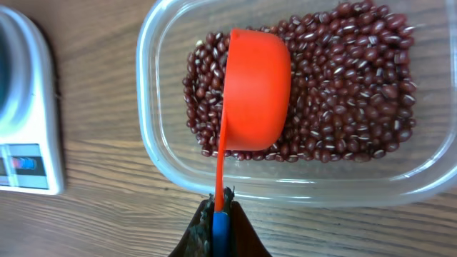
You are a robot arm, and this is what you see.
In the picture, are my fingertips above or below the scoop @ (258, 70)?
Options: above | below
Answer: below
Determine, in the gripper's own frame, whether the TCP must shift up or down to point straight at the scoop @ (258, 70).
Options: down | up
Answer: up
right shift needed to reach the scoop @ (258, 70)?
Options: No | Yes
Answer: Yes
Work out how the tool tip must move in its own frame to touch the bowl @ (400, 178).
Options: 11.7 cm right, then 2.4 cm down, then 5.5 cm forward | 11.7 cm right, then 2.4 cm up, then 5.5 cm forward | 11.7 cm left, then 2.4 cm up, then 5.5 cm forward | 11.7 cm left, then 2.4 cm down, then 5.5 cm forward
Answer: 11.7 cm right, then 2.4 cm down, then 5.5 cm forward
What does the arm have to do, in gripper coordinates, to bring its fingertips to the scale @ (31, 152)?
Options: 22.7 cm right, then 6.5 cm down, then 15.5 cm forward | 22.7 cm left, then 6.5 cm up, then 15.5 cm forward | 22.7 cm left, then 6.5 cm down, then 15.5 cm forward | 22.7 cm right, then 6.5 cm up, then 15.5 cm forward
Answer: 22.7 cm left, then 6.5 cm down, then 15.5 cm forward
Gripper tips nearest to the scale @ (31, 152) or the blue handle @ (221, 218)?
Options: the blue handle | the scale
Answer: the blue handle
